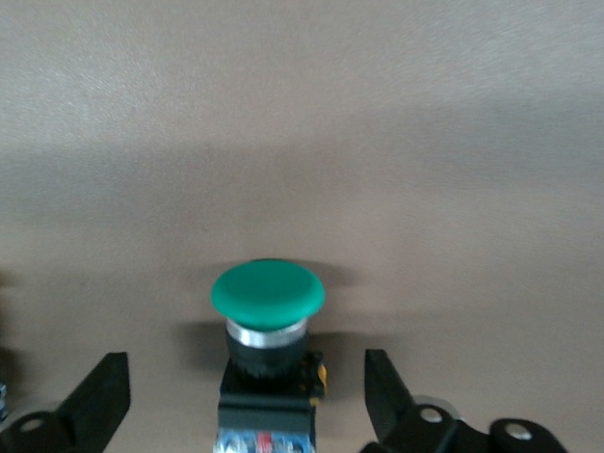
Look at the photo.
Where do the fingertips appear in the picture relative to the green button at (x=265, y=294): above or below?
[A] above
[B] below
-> B
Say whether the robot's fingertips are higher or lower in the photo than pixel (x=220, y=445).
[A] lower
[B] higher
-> B
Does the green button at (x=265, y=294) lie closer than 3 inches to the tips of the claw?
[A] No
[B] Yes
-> B
